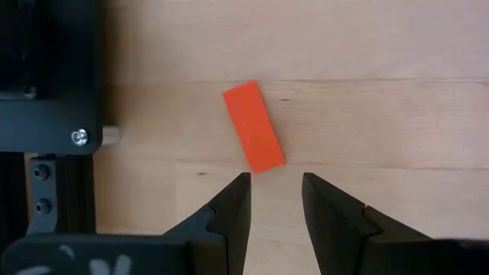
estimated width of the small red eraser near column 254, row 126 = 2 cm
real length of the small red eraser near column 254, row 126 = 5 cm
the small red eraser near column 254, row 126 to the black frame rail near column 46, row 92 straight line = 12 cm
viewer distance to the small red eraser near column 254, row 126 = 14 cm
